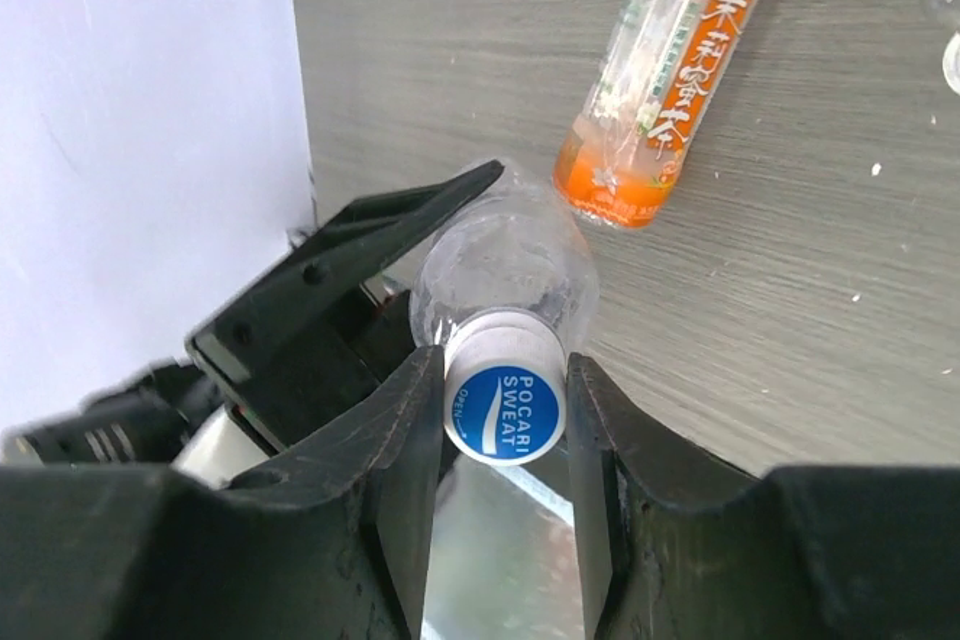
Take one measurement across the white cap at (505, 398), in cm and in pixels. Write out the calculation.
Actual size ≈ 3.5 cm
Endpoints: (505, 310), (505, 465)
Apparent size = 465 - 310 = 155 px
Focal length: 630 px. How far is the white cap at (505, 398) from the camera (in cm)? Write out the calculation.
Depth = focal length * actual size / apparent size = 630 * 3.5 / 155 = 14.2 cm
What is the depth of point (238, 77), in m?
0.699
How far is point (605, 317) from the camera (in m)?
0.431
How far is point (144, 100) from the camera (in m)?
0.644
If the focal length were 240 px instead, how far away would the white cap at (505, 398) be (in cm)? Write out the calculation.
Depth = focal length * actual size / apparent size = 240 * 3.5 / 155 = 5.4 cm
